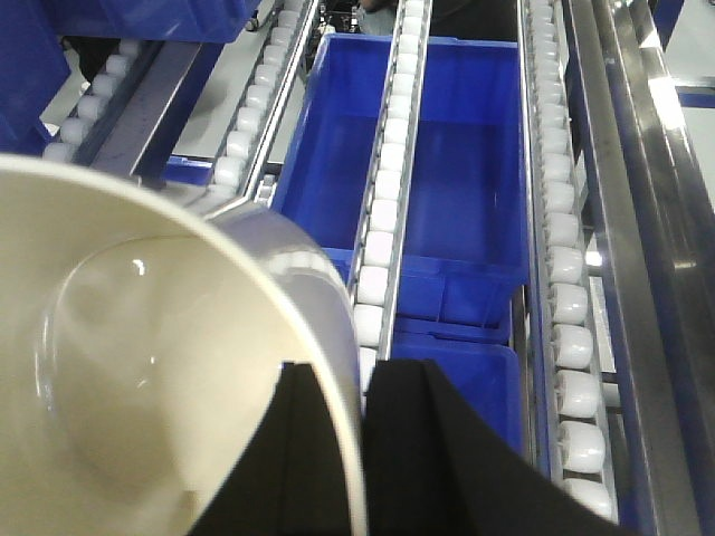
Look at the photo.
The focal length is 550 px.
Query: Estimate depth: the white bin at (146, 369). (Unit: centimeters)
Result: 16.6 centimeters.
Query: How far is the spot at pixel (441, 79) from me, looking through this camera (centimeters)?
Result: 95.4 centimeters.
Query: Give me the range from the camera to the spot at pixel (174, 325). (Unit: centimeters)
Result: 16.5 centimeters.
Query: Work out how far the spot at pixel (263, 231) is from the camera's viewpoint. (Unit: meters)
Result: 0.105 meters.
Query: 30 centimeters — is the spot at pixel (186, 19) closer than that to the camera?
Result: No.
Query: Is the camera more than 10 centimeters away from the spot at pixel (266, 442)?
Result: No.
